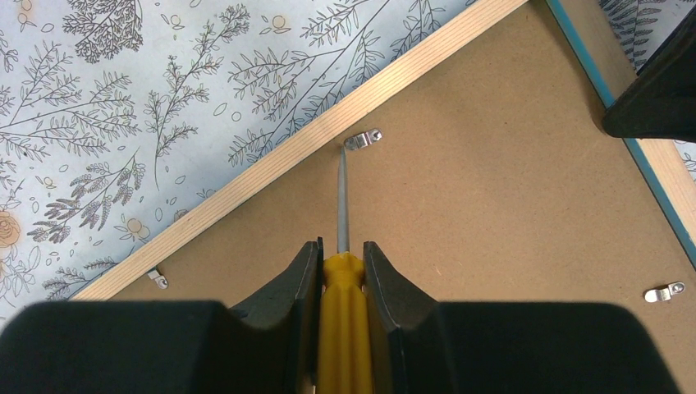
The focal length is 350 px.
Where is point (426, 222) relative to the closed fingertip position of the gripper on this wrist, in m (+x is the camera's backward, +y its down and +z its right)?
(-0.068, -0.006, 0.049)

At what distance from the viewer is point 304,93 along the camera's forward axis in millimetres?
216

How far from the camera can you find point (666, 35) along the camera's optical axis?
0.19 m

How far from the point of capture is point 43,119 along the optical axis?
0.23 metres

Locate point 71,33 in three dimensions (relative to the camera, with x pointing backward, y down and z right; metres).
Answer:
(-0.221, -0.106, -0.176)

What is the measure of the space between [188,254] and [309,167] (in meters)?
0.10

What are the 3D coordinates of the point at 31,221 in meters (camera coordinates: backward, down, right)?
(-0.254, 0.015, -0.232)

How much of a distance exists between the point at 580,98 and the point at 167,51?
0.25 m

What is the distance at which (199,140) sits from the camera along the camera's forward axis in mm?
229

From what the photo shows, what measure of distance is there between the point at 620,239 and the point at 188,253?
27.5 centimetres

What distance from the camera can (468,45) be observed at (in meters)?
0.19

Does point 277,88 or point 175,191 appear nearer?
point 277,88

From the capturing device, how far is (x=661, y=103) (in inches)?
6.16

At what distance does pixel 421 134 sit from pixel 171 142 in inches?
6.33

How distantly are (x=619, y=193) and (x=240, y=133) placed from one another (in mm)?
233

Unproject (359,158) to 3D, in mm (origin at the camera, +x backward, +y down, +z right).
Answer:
(-213, -25, 6)

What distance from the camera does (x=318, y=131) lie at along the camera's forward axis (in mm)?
208

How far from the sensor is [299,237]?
0.746 feet

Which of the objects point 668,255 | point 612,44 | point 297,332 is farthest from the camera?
point 668,255

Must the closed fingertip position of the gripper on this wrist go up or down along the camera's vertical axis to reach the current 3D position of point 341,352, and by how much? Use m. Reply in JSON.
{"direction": "down", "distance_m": 0.021}

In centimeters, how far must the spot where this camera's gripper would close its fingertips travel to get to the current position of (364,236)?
7.4

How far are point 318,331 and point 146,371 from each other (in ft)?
0.23

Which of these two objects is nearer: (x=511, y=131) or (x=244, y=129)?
(x=511, y=131)

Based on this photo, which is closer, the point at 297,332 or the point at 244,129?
the point at 297,332

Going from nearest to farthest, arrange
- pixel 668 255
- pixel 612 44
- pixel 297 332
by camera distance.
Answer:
1. pixel 297 332
2. pixel 612 44
3. pixel 668 255

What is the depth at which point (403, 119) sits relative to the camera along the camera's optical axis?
0.21m

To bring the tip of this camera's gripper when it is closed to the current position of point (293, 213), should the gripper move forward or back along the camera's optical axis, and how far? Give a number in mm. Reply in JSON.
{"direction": "forward", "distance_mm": 75}
